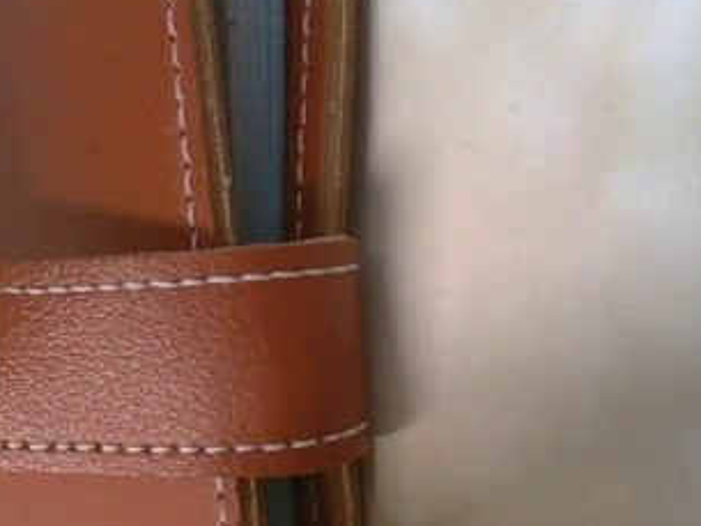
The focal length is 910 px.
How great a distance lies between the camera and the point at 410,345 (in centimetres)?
9.1

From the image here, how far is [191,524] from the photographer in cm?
8.9

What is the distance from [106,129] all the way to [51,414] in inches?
1.19

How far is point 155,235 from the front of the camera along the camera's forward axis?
9.0cm

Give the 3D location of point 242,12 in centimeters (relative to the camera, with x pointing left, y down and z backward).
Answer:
(1.1, -2.5, -9.2)

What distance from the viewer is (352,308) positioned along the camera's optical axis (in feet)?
0.279

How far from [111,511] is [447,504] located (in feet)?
0.126

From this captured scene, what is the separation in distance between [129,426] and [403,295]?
0.030 meters

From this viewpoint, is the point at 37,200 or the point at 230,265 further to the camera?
the point at 37,200

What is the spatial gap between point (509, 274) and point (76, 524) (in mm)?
60

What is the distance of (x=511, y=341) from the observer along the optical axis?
0.082 metres

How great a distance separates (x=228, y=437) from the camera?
8.0 cm

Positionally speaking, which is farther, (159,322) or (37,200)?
(37,200)

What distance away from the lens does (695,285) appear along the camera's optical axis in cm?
7.1

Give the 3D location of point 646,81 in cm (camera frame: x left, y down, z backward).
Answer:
(-2.3, -1.4, -7.4)

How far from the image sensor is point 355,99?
97mm

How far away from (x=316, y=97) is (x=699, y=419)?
0.152 feet

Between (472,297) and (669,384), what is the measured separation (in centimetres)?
2.0

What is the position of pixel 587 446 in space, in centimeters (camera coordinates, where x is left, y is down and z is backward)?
(-2.0, 1.6, -7.7)

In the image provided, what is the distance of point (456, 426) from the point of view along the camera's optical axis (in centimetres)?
8.7
